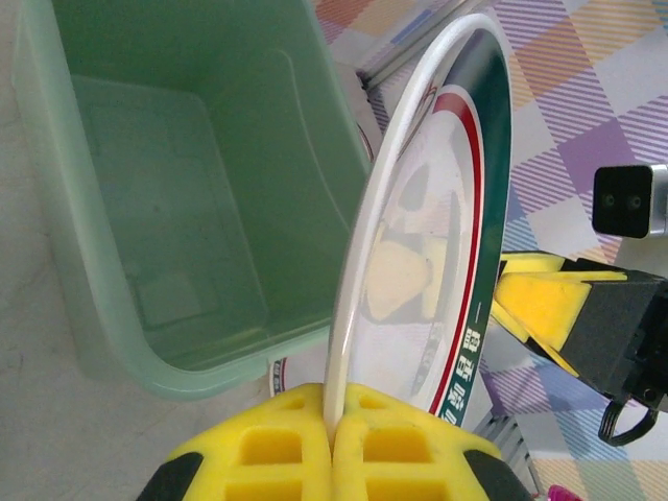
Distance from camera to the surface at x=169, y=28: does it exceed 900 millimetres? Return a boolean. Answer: false
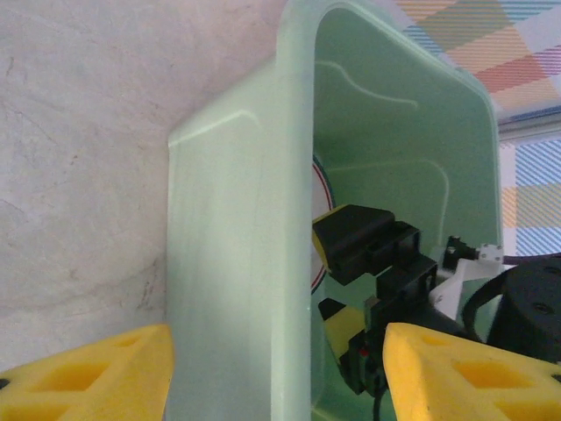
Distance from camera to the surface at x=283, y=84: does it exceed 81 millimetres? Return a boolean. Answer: true
